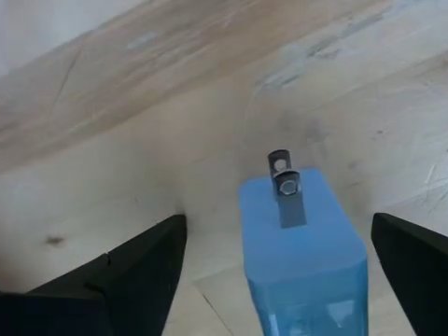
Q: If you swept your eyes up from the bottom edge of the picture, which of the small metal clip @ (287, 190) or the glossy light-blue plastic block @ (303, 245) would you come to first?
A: the glossy light-blue plastic block
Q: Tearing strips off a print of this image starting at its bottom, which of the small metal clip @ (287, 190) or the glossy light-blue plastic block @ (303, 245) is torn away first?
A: the glossy light-blue plastic block
